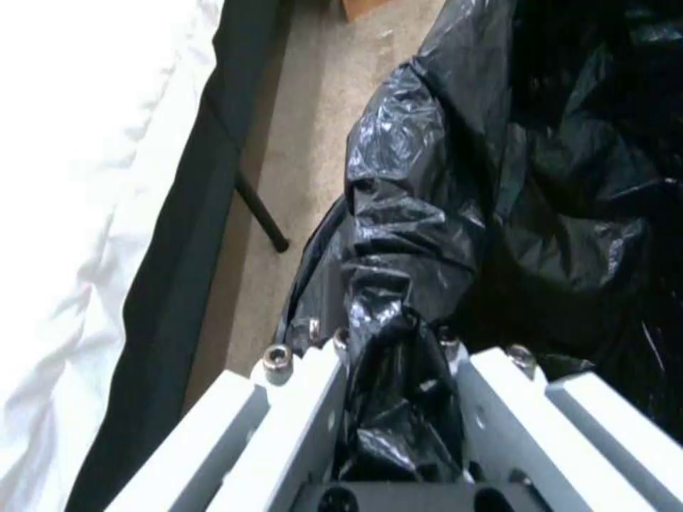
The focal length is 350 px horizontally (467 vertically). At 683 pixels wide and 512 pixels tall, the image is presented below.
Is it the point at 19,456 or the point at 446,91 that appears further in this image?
the point at 19,456

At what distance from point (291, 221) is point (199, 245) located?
1.037 ft

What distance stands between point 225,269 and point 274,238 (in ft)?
0.465

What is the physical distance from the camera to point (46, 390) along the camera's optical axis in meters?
0.218

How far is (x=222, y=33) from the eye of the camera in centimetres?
57.2

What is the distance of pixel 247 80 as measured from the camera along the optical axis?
0.635 metres

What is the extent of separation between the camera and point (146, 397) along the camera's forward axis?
0.342 metres

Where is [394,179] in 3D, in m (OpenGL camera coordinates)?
(0.018, 0.019, -0.118)

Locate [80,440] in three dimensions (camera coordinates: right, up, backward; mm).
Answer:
(-181, -98, -240)

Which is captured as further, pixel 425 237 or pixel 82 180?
pixel 82 180

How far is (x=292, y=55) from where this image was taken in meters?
1.101

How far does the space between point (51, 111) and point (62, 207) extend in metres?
0.054

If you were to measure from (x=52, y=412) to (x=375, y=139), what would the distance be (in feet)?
0.806

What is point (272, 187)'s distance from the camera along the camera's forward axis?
833mm

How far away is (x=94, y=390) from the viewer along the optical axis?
25.0 cm

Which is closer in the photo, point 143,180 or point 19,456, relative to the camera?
point 19,456

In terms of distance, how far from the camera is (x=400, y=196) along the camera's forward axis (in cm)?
11.6

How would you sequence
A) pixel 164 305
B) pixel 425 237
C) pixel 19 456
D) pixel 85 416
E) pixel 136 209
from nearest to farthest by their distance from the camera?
1. pixel 425 237
2. pixel 19 456
3. pixel 85 416
4. pixel 136 209
5. pixel 164 305

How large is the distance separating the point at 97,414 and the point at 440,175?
0.272m

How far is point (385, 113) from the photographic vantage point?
127 mm

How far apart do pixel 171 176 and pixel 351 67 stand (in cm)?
69.4

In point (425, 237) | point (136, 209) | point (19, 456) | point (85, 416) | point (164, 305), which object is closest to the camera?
point (425, 237)

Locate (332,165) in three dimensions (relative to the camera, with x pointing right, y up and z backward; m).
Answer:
(-0.019, 0.150, -0.784)
